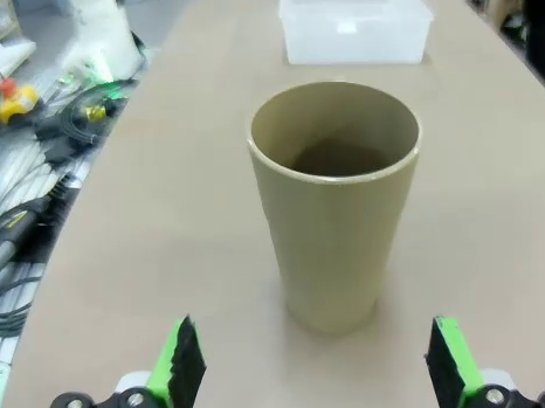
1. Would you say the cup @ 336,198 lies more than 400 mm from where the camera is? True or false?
false
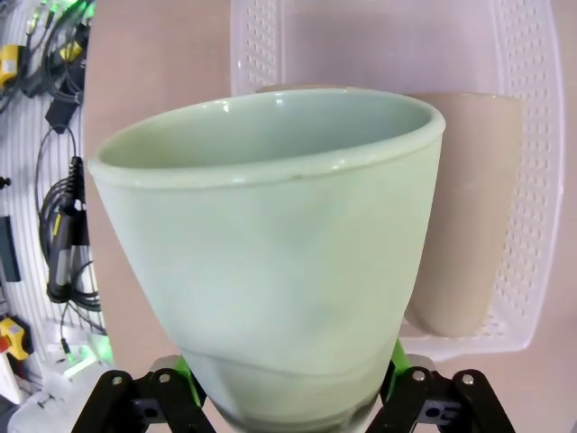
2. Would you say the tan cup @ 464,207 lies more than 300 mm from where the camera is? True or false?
false
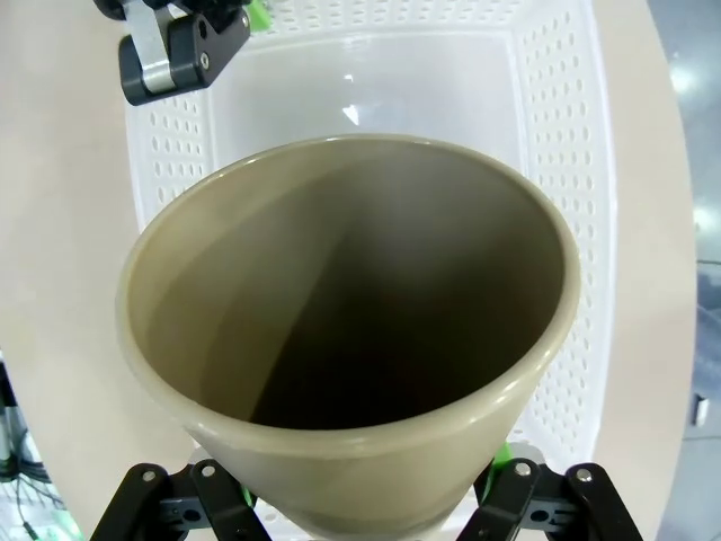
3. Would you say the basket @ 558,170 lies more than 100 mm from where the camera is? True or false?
true
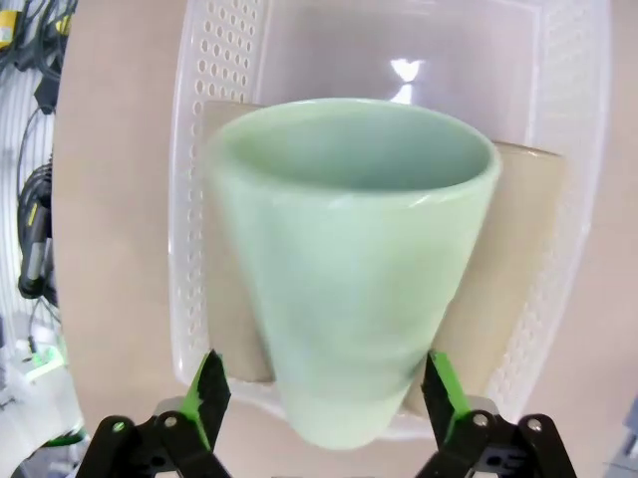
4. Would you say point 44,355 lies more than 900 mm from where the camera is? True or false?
false
